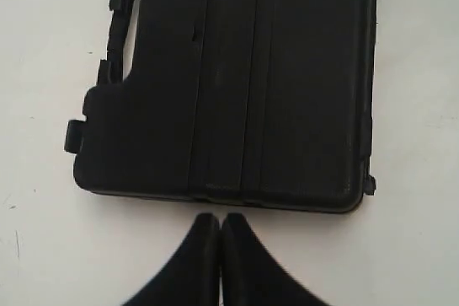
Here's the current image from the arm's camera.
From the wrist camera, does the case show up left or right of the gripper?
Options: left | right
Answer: right
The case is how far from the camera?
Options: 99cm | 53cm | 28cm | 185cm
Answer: 28cm
